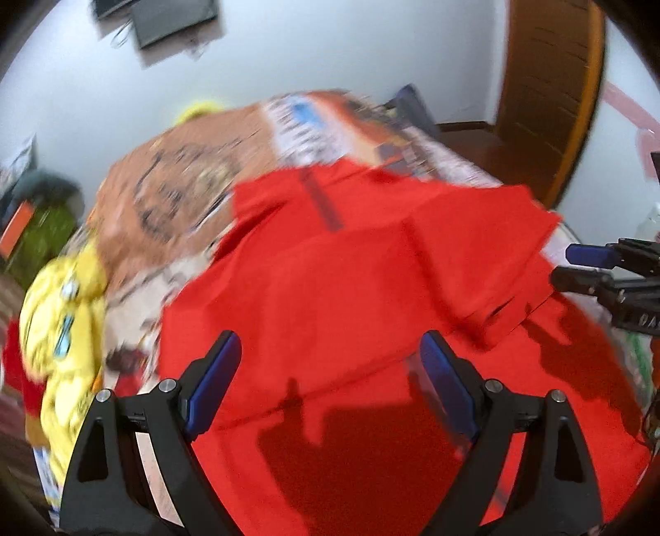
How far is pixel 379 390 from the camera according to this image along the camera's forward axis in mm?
178

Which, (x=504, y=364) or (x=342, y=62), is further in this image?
(x=342, y=62)

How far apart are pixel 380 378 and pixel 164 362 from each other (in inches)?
9.67

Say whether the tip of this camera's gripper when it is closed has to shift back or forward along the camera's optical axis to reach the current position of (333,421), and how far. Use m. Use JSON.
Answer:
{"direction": "forward", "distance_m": 0.038}

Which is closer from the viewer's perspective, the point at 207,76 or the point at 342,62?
the point at 207,76

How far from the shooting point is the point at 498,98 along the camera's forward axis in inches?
52.63

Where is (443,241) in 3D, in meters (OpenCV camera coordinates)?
(0.118, -0.025, 0.245)

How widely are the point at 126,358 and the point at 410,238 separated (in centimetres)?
44.2

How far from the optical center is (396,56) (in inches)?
41.87

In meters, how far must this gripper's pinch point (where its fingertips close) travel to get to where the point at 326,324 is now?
0.09

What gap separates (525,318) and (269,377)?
24.7cm

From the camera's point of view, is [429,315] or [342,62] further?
[342,62]

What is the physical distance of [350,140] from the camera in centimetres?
45.0

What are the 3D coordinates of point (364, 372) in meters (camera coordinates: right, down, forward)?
(0.027, 0.086, 0.188)

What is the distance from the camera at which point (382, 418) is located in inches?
6.45

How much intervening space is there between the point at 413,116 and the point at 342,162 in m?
1.14

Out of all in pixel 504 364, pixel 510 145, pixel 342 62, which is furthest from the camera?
pixel 510 145

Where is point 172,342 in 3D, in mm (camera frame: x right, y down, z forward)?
(-201, 99, 267)

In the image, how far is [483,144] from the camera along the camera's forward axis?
1505 mm

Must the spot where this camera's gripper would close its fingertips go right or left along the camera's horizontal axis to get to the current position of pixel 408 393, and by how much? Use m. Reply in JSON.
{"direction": "right", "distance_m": 0.062}

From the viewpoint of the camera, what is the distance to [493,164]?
1346mm

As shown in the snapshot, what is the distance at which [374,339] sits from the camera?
20.3cm

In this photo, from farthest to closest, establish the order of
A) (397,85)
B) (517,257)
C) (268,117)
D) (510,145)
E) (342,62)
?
(510,145) > (397,85) > (342,62) > (268,117) > (517,257)

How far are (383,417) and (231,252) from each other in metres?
0.29

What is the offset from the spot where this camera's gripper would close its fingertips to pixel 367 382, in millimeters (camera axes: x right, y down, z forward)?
(30, 57, 53)

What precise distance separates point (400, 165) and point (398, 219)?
20.7 centimetres

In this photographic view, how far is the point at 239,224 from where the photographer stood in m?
0.34
